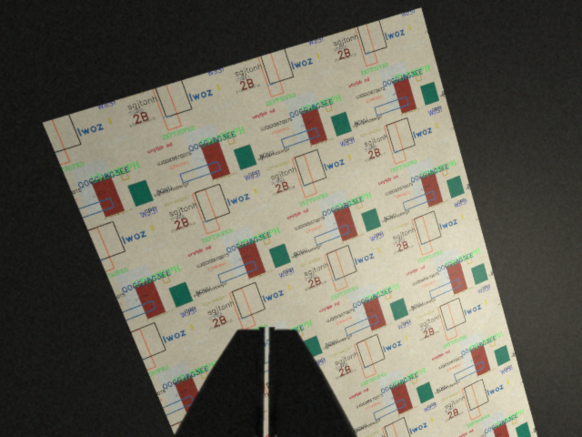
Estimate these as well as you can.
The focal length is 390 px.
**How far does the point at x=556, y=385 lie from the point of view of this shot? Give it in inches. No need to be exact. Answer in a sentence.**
That's 11 inches.

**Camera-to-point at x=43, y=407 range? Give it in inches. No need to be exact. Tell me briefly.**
About 8 inches.

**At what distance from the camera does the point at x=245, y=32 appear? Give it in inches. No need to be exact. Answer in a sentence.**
It's 8 inches away.

